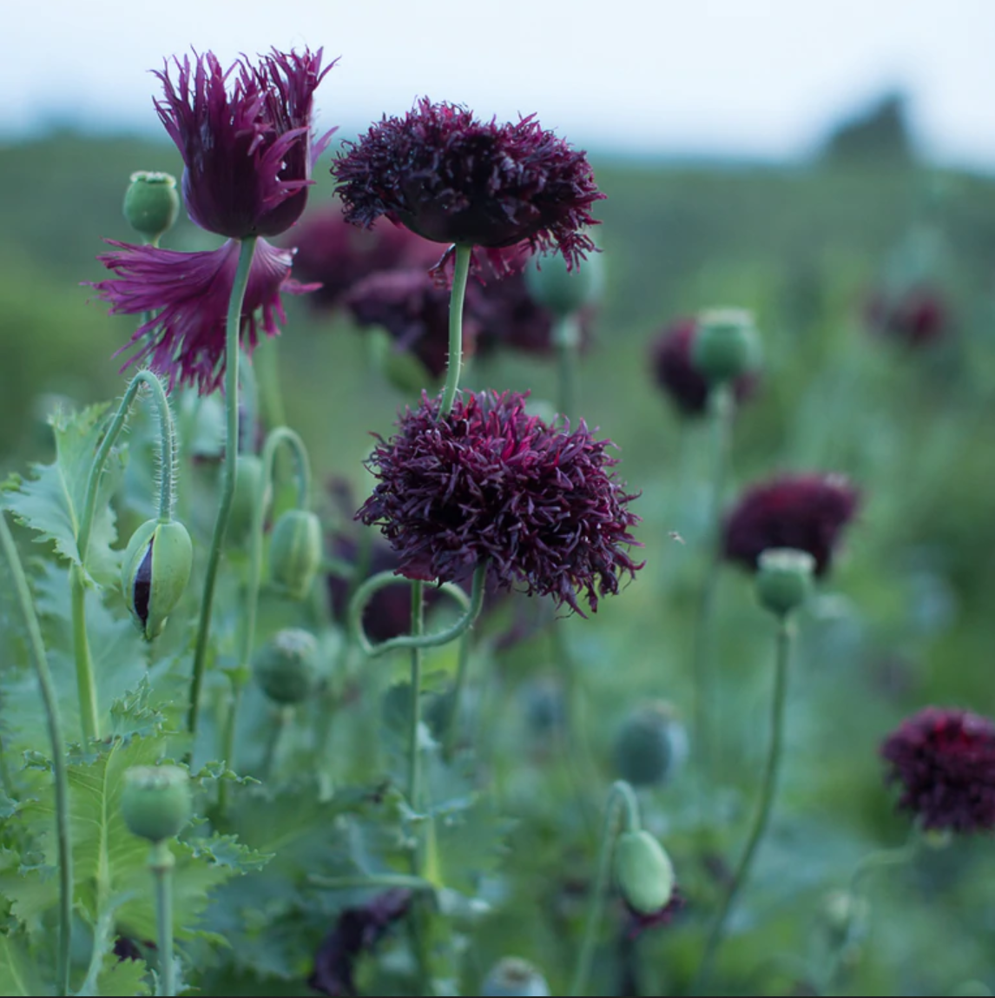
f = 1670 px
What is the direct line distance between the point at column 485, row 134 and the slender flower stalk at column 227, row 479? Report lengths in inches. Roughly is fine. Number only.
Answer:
5
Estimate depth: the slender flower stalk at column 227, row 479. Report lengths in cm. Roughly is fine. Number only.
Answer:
53
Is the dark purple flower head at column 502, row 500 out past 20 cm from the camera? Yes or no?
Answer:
yes
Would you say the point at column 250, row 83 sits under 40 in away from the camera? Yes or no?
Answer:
yes
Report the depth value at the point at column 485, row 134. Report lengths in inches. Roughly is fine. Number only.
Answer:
19
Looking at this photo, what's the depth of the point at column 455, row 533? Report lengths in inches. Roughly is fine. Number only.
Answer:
20
